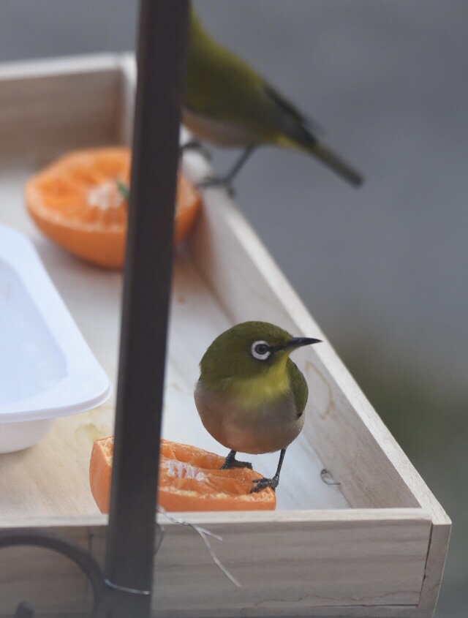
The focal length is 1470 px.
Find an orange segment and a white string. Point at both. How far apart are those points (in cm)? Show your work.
Orange segment: at (186, 480), depth: about 51.7 cm
White string: at (205, 541), depth: about 49.4 cm
Difference in the image plane: about 1.9 cm
Depth difference = 51.7 - 49.4 = 2.3 cm
Total distance = sqrt(difference in the image plane^2 + depth difference^2) = sqrt(1.9^2 + 2.3^2) = 3.0 cm
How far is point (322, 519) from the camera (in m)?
0.501
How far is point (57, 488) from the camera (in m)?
0.563
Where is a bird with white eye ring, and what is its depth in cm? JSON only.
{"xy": [253, 393], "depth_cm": 53.2}
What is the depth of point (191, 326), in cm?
71.1
